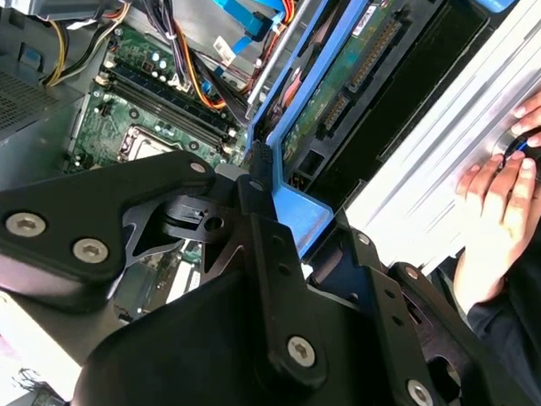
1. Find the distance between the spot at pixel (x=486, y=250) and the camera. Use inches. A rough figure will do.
18 inches.
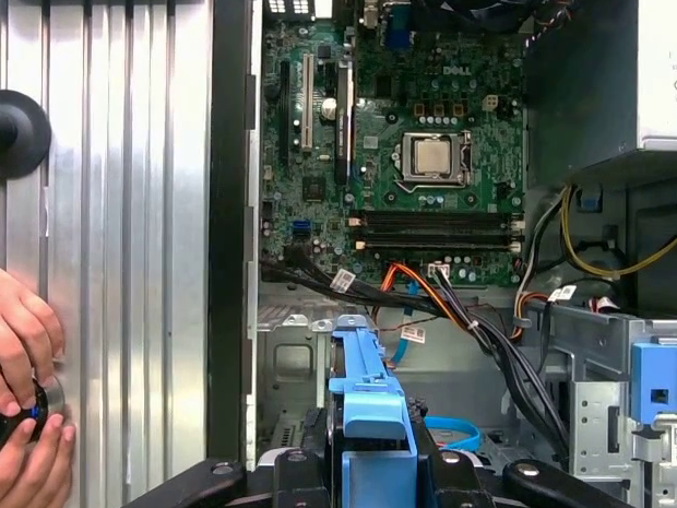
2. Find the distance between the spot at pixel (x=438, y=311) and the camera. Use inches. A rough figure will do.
14 inches.
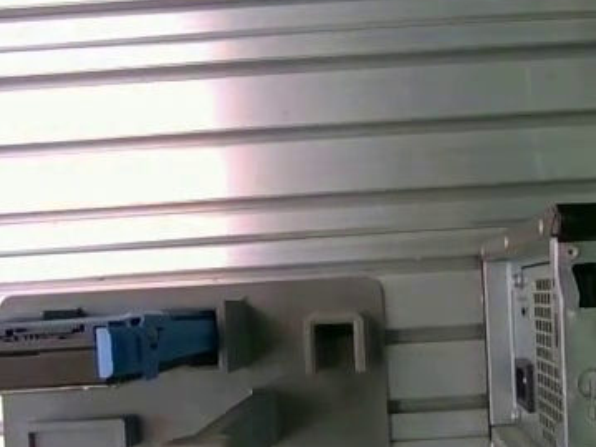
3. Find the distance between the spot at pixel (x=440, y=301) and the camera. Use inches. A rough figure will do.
14 inches.
